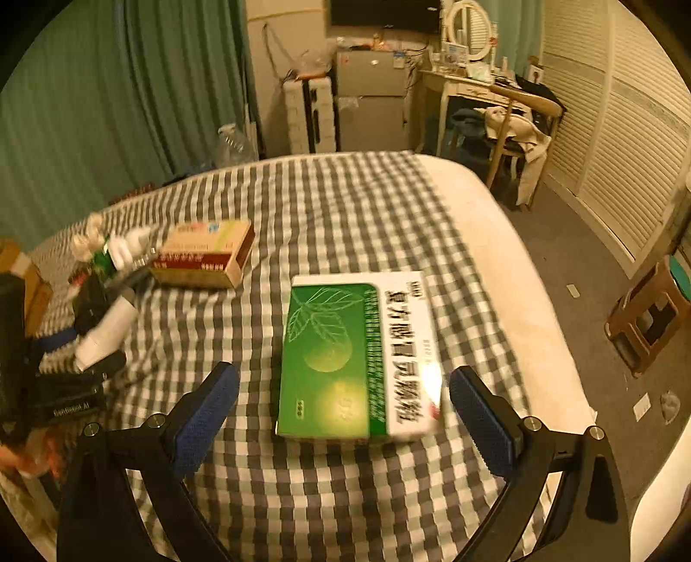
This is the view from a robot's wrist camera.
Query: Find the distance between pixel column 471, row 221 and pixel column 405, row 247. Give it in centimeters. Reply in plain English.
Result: About 10.9cm apart.
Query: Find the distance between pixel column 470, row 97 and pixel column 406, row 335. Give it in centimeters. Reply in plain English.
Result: About 171.0cm apart.
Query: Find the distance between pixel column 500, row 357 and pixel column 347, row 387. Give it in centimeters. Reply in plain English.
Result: About 16.9cm apart.
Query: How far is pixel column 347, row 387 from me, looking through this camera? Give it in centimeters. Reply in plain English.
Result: About 11.0cm.
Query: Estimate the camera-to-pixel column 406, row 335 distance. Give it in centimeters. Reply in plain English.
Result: 12.3cm or so.
